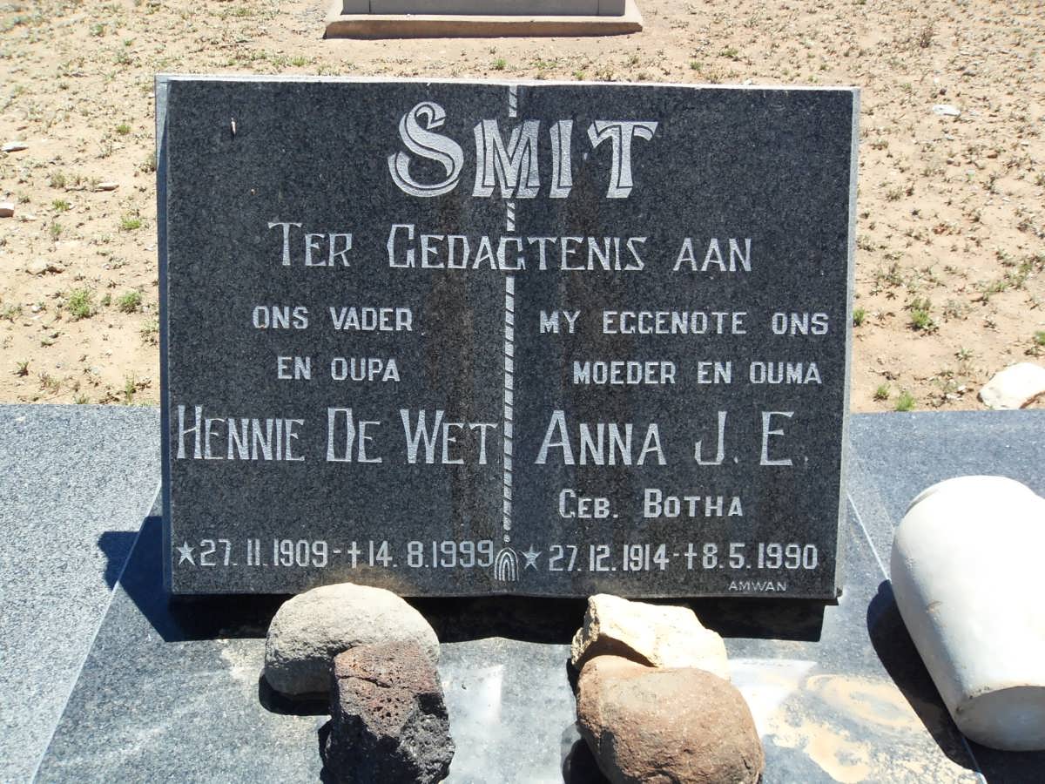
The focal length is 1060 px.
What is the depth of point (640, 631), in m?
1.193
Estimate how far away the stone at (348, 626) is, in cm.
122.0
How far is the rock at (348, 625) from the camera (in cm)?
122.0
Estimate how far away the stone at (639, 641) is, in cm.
123.8
